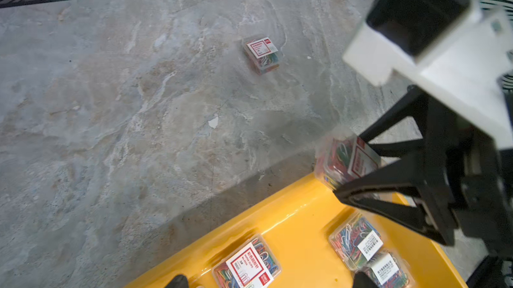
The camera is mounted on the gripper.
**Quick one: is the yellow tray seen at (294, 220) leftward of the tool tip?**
no

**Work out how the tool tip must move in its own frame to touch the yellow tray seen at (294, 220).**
right by 1.3 inches, down by 4.6 inches, forward by 6.5 inches

